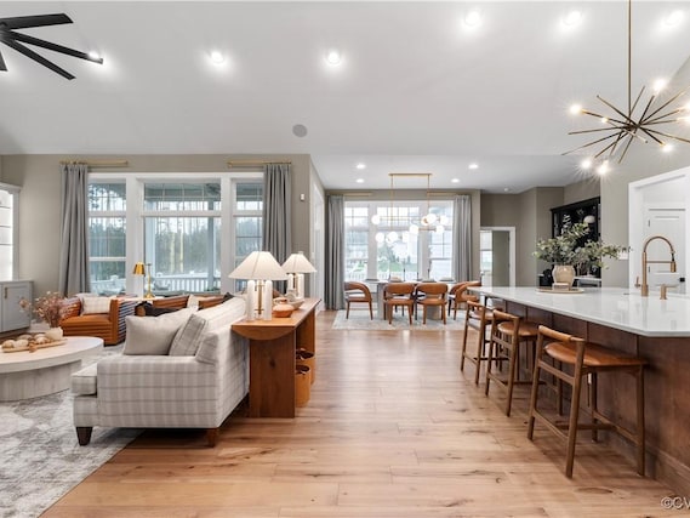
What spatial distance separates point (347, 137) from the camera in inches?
233

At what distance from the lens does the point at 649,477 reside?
2032 millimetres

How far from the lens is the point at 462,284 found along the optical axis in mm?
7135

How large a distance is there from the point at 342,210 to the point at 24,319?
20.4 feet

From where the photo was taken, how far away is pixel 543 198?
8.84 meters

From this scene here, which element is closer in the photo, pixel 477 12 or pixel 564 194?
pixel 477 12

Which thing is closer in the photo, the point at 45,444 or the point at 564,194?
the point at 45,444

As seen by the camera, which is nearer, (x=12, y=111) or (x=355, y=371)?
(x=355, y=371)

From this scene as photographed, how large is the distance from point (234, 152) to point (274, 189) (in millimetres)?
927

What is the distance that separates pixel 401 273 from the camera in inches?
374

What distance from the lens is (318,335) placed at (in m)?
5.88

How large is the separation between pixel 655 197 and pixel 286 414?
19.9ft

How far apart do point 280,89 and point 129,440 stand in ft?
14.3

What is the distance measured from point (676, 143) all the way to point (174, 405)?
620 centimetres

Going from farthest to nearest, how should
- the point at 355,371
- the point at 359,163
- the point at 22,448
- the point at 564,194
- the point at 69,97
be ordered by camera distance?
1. the point at 564,194
2. the point at 359,163
3. the point at 69,97
4. the point at 355,371
5. the point at 22,448

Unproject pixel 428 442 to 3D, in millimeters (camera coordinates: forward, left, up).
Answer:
(2445, -541, -1182)

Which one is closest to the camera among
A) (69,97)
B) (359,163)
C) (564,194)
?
(69,97)

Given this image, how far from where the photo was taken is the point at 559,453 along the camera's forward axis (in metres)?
2.28

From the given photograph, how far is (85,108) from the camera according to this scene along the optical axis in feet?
18.2

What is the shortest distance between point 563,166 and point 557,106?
2.29m

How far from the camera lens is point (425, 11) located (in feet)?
13.4

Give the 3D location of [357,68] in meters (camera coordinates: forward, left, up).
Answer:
(4.73, -0.15, 2.37)

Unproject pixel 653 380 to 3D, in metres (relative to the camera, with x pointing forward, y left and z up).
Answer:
(2.06, -1.69, -0.66)
